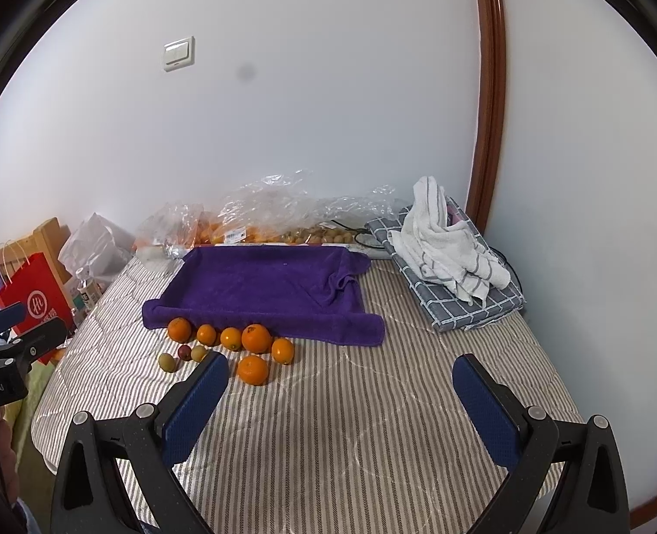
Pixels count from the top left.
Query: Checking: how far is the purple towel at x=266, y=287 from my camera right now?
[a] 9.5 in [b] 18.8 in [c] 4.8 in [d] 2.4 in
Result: [b]
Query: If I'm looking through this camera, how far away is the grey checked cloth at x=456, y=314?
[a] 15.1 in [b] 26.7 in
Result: [a]
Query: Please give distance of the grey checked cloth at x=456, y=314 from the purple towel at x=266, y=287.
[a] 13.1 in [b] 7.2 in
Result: [a]
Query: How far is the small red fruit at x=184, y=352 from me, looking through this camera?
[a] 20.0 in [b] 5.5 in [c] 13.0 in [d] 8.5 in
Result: [c]
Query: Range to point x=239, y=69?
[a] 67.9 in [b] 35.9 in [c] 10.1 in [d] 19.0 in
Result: [d]
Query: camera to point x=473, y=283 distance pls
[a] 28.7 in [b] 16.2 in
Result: [b]
